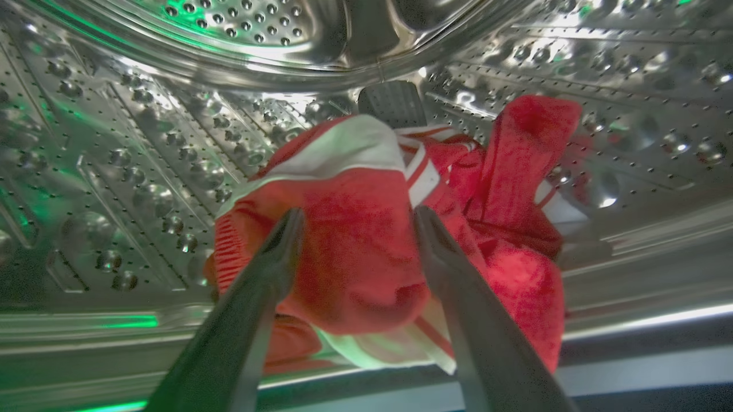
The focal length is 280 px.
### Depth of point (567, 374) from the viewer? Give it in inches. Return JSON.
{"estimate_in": 4.2}

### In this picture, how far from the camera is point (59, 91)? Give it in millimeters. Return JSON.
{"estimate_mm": 195}

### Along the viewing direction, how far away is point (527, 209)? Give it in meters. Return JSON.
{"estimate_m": 0.170}

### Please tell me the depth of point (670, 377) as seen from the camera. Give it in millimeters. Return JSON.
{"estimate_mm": 89}

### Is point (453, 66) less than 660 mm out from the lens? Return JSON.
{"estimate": true}

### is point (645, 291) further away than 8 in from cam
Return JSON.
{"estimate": false}

